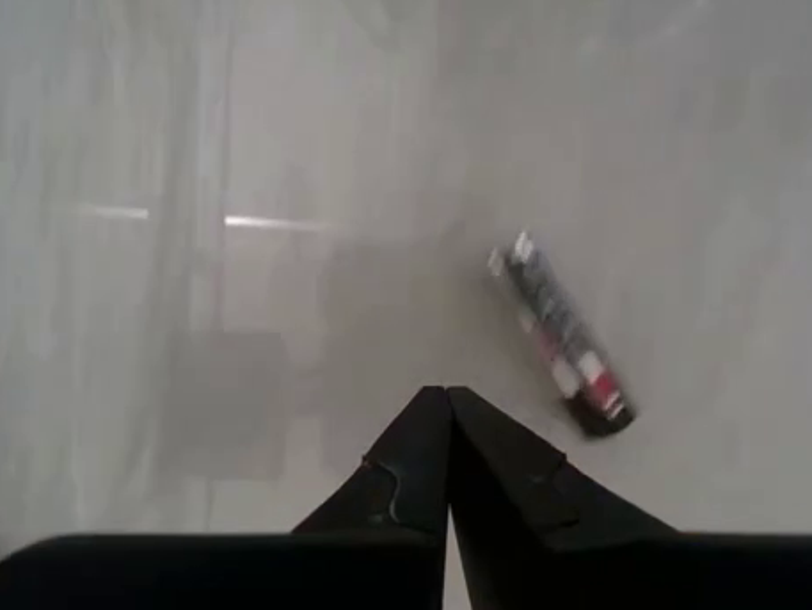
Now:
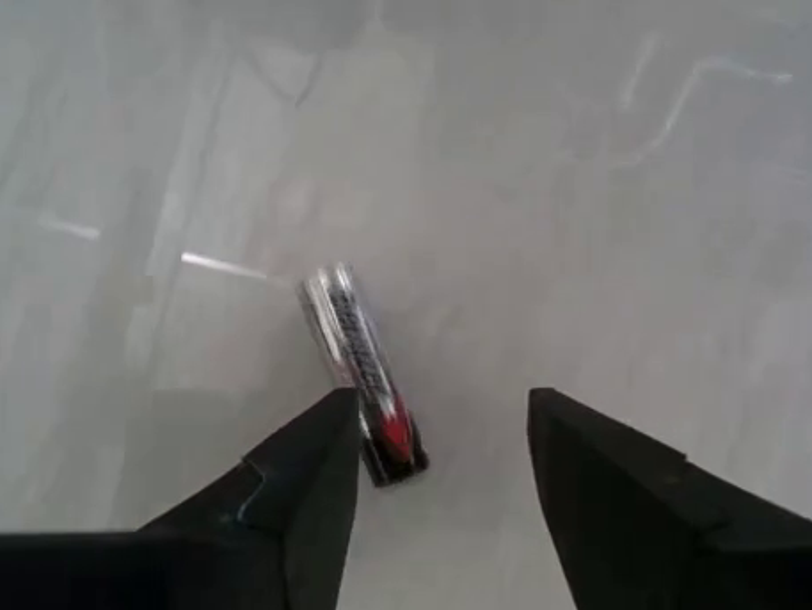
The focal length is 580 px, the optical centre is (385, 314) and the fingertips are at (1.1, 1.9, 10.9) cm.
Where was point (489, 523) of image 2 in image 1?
[708, 457]
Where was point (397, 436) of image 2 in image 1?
[605, 392]
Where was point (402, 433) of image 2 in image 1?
[610, 388]
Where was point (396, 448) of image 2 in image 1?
[609, 403]
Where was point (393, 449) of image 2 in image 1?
[606, 404]
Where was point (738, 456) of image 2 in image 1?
out of view
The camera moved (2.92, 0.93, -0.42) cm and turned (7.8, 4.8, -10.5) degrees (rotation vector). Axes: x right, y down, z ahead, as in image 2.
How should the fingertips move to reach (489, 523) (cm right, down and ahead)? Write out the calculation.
In image 1: (708, 457)
Lens distortion: small
With the camera's turn undone = (708, 457) rotated by (-7.8, -4.8, 10.5) degrees = (623, 590)
Shift in x = 623 - 489 = 134 px
Pixels from centre = 623 - 385 = 238 px
Depth = (focal length * move right - pixels from centre * move ahead) / shift = (580 * 2.92 - 238 * (-0.42)) / 134 = (1693.6 - (-99.96)) / 134 = 1793.56 / 134 = 13.4 cm
Right of the camera = (x - centre x) * depth / focal length = (489 - 385) * 13.4 / 580 = 2.4 cm
Down from the camera = (y - centre y) * depth / focal length = (523 - 314) * 13.4 / 580 = 4.8 cm
Offset = (right, down, depth) - fingertips = (2.4, 4.8, 13.4) - (1.1, 1.9, 10.9) = (1.3, 2.9, 2.5) cm
Would the fingertips close on that exact spot? no
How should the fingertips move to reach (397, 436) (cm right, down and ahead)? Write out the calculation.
In image 1: (605, 392)
Lens distortion: small
With the camera's turn undone = (605, 392) rotated by (-7.8, -4.8, 10.5) degrees = (532, 506)
Shift in x = 532 - 397 = 135 px
Pixels from centre = 532 - 385 = 147 px
Depth = (focal length * move right - pixels from centre * move ahead) / shift = (580 * 2.92 - 147 * (-0.42)) / 135 = (1693.6 - (-61.74)) / 135 = 1755.34 / 135 = 13.0 cm
Right of the camera = (x - centre x) * depth / focal length = (397 - 385) * 13.0 / 580 = 0.3 cm
Down from the camera = (y - centre y) * depth / focal length = (436 - 314) * 13.0 / 580 = 2.7 cm
Offset = (right, down, depth) - fingertips = (0.3, 2.7, 13.0) - (1.1, 1.9, 10.9) = (-0.8, 0.8, 2.1) cm
Would the fingertips close on that exact spot? no
